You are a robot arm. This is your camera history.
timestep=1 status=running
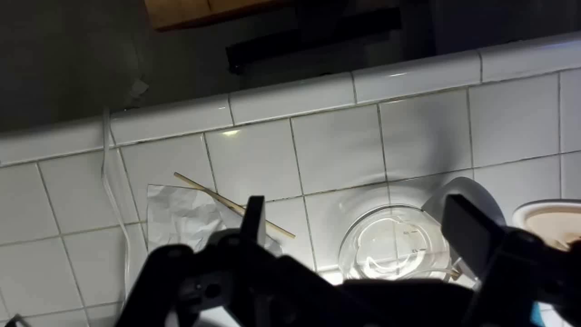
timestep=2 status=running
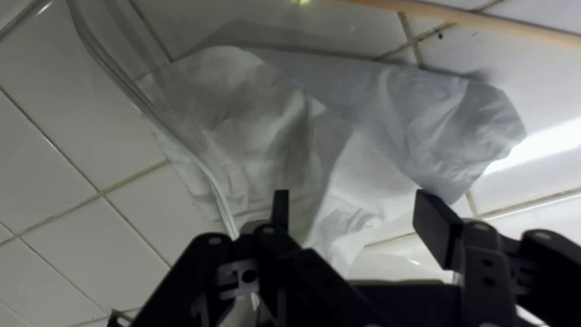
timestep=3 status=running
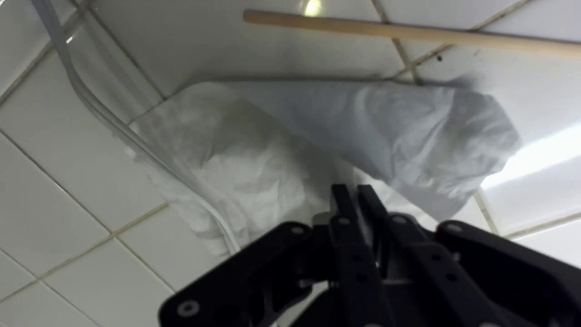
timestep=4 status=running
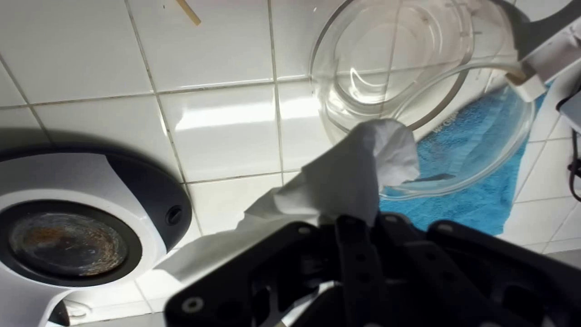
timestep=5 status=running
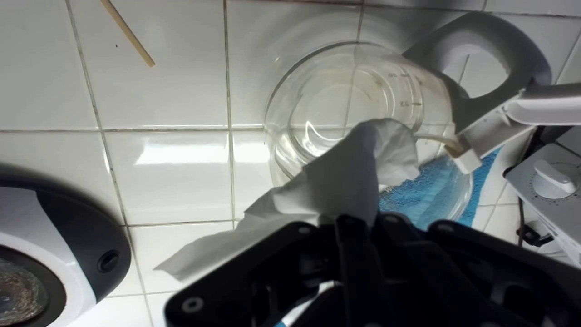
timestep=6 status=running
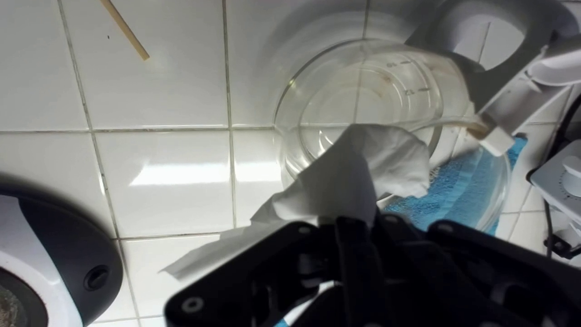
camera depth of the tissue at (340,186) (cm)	15
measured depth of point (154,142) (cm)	29
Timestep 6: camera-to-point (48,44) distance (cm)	24
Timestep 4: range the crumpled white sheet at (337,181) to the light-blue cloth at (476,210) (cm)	41
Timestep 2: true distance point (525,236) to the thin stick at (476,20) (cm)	9
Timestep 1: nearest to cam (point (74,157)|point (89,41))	point (74,157)
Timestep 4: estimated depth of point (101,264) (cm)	37
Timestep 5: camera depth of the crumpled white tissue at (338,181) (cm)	15
